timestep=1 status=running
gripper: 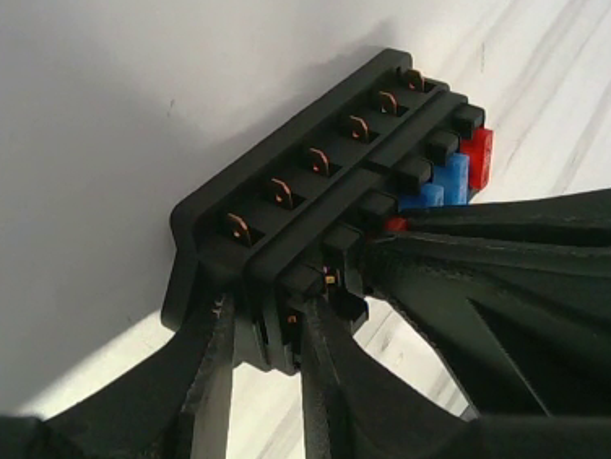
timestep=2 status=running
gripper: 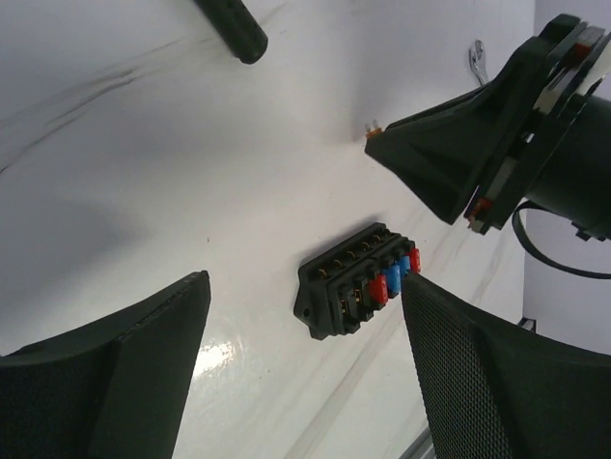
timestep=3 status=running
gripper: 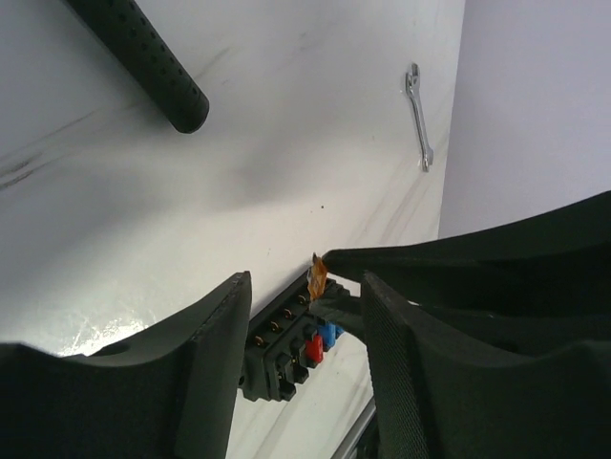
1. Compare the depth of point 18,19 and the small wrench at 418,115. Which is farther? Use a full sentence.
Seen from the camera, of point 18,19 and the small wrench at 418,115 the further one is the small wrench at 418,115.
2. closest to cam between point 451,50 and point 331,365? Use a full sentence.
Between point 451,50 and point 331,365, the one closer to the camera is point 331,365.
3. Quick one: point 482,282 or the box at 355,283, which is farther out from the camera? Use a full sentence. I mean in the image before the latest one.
Comparing point 482,282 and the box at 355,283, the more distant object is point 482,282.
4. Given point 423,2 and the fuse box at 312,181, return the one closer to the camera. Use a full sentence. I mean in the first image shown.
Between point 423,2 and the fuse box at 312,181, the one closer to the camera is the fuse box at 312,181.
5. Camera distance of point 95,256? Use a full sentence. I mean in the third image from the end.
Relative to the camera, point 95,256 sits at a depth of 12.9 cm.
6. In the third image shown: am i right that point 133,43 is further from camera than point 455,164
nope
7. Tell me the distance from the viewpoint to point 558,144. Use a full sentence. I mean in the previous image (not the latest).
The distance between the lens and point 558,144 is 16.0 cm.
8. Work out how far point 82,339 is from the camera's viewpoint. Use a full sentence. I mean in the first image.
Point 82,339 is at a depth of 13.4 cm.
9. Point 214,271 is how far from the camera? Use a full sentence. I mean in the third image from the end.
Point 214,271 lies at roughly 14.0 cm from the camera.
